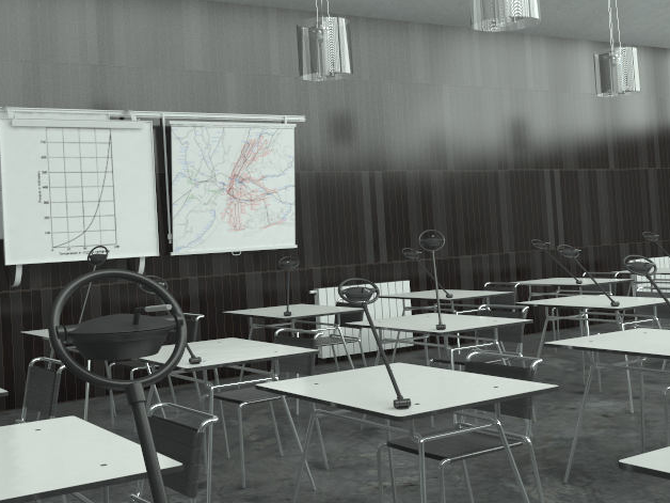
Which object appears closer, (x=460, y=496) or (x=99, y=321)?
(x=99, y=321)

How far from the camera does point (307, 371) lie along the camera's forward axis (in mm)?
4921

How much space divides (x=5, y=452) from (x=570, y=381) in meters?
5.20

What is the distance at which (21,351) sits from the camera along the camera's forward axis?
7157mm

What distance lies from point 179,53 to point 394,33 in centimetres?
235

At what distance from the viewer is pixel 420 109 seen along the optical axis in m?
9.36

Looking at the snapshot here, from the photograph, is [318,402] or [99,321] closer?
[99,321]

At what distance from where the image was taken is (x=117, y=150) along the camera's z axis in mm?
7344

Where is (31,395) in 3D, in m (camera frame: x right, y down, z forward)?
(-1.38, 0.65, 4.36)

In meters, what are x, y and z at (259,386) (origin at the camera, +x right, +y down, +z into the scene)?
(-0.28, 0.50, 3.59)

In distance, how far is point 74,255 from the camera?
7144 mm

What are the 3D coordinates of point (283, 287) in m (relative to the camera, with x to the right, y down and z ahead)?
(-0.46, 0.32, 8.43)

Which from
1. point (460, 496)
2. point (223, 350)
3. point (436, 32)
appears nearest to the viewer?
point (460, 496)

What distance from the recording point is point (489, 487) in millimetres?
4465

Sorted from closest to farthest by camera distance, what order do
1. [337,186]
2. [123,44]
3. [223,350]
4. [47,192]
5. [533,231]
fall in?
1. [223,350]
2. [47,192]
3. [123,44]
4. [337,186]
5. [533,231]

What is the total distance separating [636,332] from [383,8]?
204 inches

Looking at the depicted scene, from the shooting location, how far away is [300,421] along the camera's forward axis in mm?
6185

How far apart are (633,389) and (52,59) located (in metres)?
4.98

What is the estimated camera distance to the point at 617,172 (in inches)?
432

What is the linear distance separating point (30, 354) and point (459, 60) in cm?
514

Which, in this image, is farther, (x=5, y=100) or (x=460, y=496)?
(x=5, y=100)

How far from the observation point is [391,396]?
10.6 feet

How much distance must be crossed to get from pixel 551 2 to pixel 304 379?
7048 mm
